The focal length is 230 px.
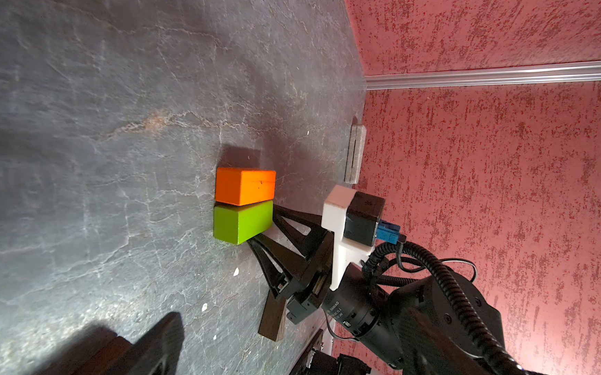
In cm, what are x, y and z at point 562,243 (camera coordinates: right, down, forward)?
(69.5, 14.1, 64.4)

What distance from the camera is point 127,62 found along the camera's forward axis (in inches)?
5.28

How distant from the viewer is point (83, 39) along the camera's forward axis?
115mm

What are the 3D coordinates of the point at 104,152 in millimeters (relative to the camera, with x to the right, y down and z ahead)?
(-112, -19, 129)

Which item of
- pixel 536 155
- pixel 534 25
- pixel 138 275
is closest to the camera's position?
pixel 138 275

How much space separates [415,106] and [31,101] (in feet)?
2.926

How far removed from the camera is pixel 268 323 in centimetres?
32.3

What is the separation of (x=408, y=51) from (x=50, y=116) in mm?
776

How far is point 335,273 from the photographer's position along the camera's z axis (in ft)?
0.715

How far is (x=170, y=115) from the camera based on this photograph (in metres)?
0.163

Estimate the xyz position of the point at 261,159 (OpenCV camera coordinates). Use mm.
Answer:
(-48, -31, 278)

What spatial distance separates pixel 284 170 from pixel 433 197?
61.8 centimetres

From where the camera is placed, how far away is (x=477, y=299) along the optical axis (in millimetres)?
204

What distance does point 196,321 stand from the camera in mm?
212

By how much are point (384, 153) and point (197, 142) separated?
0.745 m

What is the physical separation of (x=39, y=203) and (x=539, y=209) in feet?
3.159

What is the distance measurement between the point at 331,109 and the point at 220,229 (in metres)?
0.368

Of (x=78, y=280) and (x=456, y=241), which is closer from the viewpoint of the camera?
(x=78, y=280)

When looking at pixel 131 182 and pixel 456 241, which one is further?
pixel 456 241

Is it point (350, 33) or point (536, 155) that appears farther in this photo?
point (536, 155)

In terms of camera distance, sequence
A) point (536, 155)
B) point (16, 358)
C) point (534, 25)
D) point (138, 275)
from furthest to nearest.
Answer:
point (536, 155) → point (534, 25) → point (138, 275) → point (16, 358)

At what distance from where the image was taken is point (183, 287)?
0.633 ft

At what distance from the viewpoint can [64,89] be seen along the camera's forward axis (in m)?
0.110
